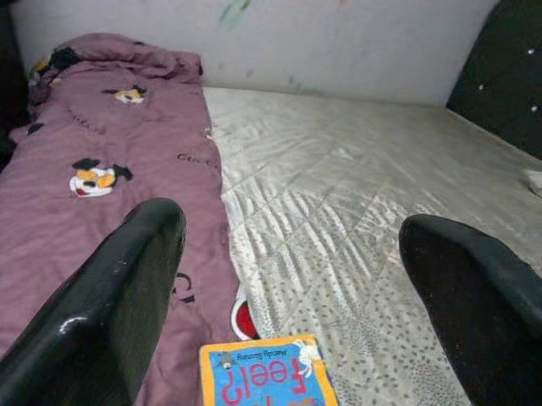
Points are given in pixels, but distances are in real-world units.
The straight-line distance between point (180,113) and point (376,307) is 76.0 cm.
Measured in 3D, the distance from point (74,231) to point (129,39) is 89.4 cm.
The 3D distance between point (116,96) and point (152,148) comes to 33.1 cm.
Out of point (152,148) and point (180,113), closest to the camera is point (152,148).
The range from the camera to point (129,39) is 118.8 cm.
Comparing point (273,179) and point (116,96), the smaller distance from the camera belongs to point (273,179).
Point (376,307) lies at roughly 57.2 cm from the camera.
